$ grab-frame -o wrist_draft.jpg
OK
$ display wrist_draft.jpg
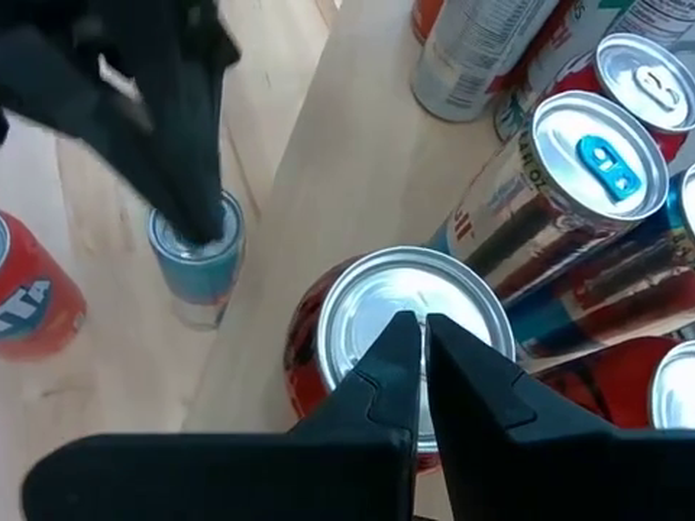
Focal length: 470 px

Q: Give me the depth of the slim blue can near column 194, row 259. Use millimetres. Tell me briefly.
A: Estimated at 263 millimeters.
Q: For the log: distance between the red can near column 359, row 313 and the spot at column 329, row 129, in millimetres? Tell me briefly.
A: Close to 202 millimeters.
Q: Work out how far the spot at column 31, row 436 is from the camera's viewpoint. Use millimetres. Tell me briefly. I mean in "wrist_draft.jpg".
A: Around 329 millimeters.
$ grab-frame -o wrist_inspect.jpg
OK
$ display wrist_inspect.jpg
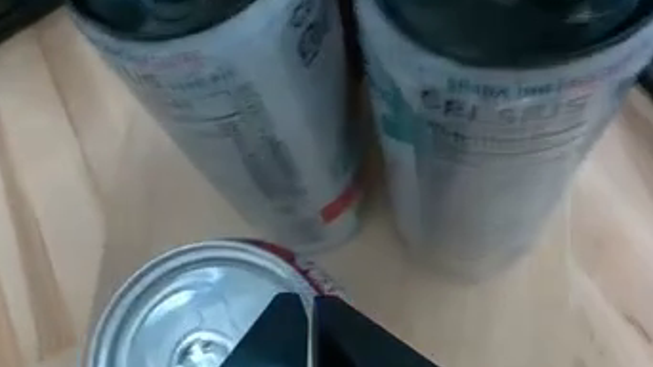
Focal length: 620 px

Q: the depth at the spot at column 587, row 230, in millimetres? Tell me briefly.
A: That's 393 millimeters.
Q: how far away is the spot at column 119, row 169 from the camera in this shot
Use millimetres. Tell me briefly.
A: 458 millimeters.
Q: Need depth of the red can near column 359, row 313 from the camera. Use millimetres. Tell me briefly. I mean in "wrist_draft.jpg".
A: Estimated at 122 millimeters.
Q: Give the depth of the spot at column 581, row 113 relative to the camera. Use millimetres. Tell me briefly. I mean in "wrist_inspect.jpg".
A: The spot at column 581, row 113 sits about 118 millimeters away.
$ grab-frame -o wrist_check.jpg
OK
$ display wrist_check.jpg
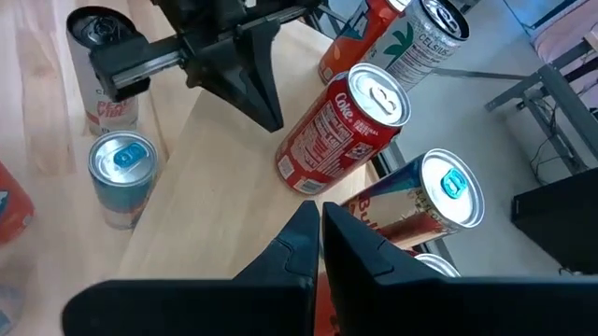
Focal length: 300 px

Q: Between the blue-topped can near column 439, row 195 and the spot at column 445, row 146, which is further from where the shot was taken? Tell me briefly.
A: The spot at column 445, row 146 is the more distant one.
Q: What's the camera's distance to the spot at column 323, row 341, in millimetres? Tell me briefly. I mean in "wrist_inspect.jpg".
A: 89 millimeters from the camera.
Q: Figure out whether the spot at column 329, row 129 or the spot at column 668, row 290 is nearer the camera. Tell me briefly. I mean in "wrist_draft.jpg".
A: The spot at column 668, row 290 is nearer.
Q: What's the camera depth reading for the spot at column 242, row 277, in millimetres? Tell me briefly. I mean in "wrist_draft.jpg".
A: Roughly 249 millimeters from the viewpoint.
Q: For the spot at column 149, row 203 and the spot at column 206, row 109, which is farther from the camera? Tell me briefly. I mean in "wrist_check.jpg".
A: The spot at column 206, row 109.
